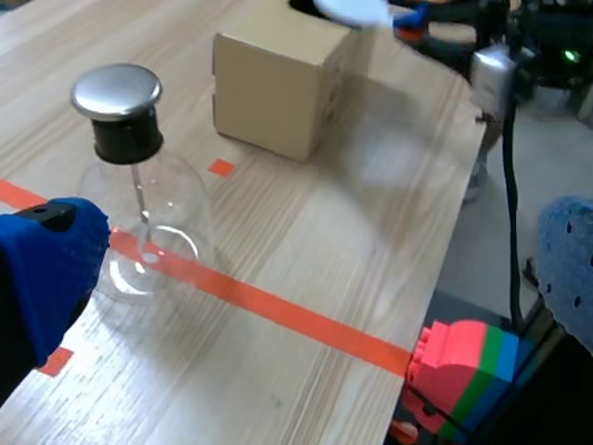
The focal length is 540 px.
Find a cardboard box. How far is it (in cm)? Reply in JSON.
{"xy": [288, 65], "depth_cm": 43.9}
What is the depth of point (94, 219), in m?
0.11
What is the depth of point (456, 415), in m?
0.34
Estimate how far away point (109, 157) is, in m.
0.31
